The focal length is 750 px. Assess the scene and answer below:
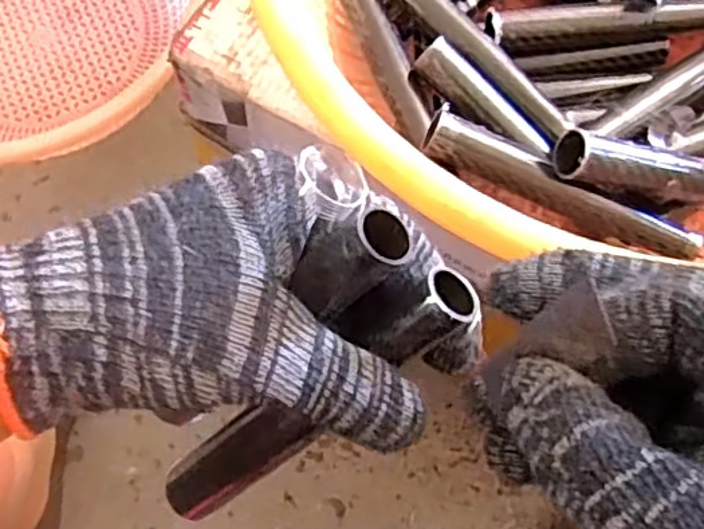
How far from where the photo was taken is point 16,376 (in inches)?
7.41

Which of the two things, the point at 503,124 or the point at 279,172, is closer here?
the point at 279,172

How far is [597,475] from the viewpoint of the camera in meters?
0.17

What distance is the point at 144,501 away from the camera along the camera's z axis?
0.66m

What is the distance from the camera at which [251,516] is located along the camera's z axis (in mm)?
663

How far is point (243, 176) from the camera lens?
20.9 cm

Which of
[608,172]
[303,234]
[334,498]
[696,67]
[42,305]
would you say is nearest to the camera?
[42,305]

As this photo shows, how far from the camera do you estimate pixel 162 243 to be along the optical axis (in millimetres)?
195

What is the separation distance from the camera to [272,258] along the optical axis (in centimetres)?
21.0

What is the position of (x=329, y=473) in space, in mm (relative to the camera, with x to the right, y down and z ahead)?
(-21, 183, 672)

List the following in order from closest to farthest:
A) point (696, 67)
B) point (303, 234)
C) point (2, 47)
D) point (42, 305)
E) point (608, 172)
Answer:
1. point (42, 305)
2. point (303, 234)
3. point (608, 172)
4. point (696, 67)
5. point (2, 47)

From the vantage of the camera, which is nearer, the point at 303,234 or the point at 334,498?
the point at 303,234

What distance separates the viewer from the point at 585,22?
0.43 m

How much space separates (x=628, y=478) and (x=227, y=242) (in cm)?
11.2

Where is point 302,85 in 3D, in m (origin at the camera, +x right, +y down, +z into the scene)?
(-0.021, -0.077, 0.318)

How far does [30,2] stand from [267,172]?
2.401ft

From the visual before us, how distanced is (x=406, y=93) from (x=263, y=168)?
0.21 meters

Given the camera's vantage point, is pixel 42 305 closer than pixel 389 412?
Yes

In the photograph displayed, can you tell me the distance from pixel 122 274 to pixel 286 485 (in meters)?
0.52

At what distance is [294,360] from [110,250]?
2.21 inches

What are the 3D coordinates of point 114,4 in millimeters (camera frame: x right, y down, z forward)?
(-262, -287, 807)

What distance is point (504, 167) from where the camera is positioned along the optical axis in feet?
1.23
